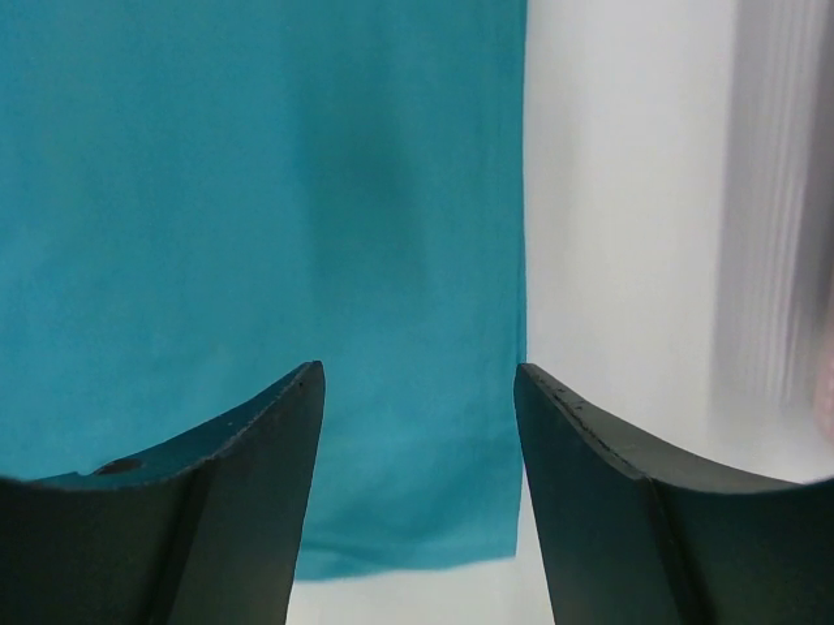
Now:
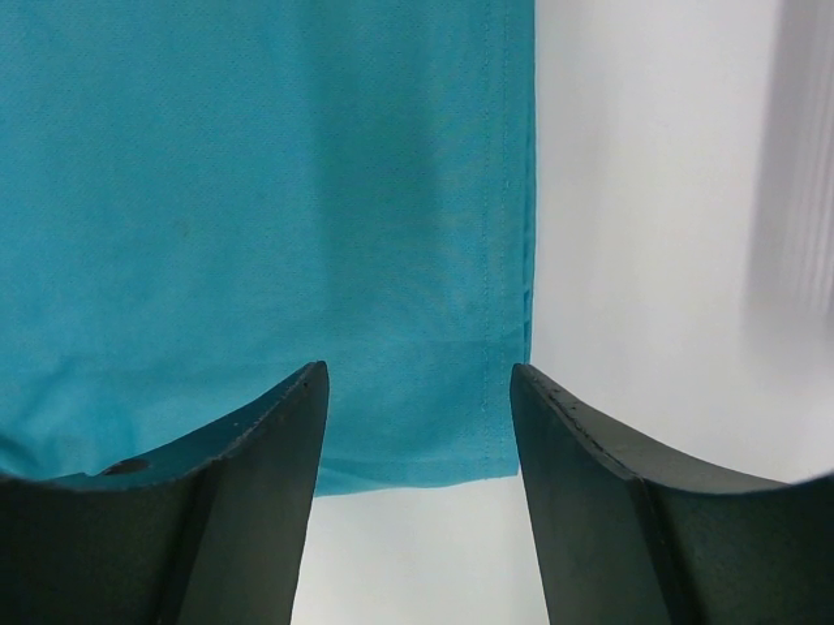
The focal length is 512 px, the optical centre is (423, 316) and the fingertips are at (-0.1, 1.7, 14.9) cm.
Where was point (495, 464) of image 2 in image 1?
[494, 547]
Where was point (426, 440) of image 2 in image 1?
[429, 527]
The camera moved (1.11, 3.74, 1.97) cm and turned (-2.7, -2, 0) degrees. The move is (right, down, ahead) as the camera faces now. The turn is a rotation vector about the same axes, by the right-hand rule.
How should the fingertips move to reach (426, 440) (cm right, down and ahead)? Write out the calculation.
Same point in image 1: (429, 527)
Lens distortion: small
Corrected for the turn = (429, 527) rotated by (2.7, 2, 0) degrees = (447, 499)
Shift in y = 499 - 440 = 59 px
Pixels from centre = 499 - 316 = 183 px
Depth = (focal length * move down - pixels from centre * move ahead) / shift = (512 * 3.74 - 183 * 1.97) / 59 = (1914.88 - 360.51) / 59 = 1554.37 / 59 = 26.3 cm
Right of the camera = (x - centre x) * depth / focal length = (426 - 423) * 26.3 / 512 = 0.2 cm
Down from the camera = (y - centre y) * depth / focal length = (440 - 316) * 26.3 / 512 = 6.4 cm
From the fingertips = (right, down, depth) - fingertips = (0.2, 6.4, 26.3) - (-0.1, 1.7, 14.9) = (0.3, 4.7, 11.4) cm
Between the fingers? no
